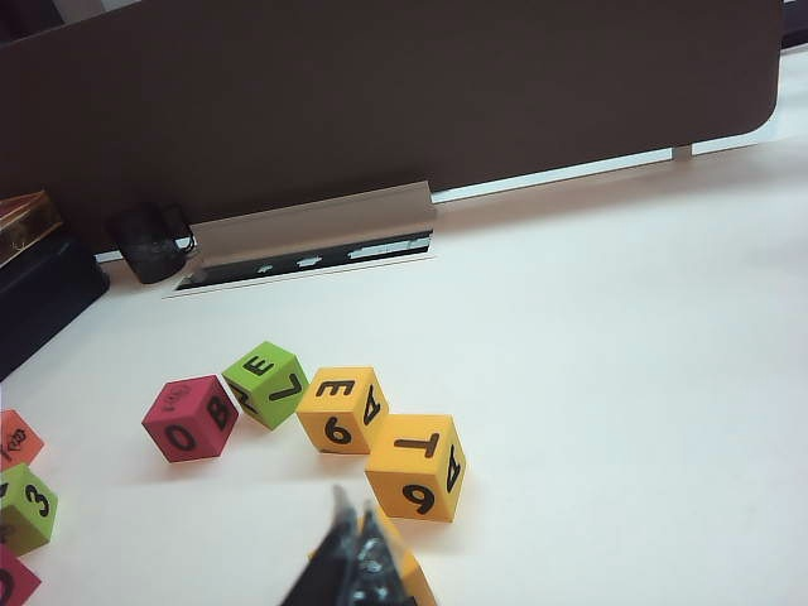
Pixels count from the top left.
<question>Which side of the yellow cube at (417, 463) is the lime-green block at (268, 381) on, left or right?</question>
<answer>Left.</answer>
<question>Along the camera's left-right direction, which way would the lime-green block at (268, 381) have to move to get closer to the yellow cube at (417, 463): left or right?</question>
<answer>Right.</answer>
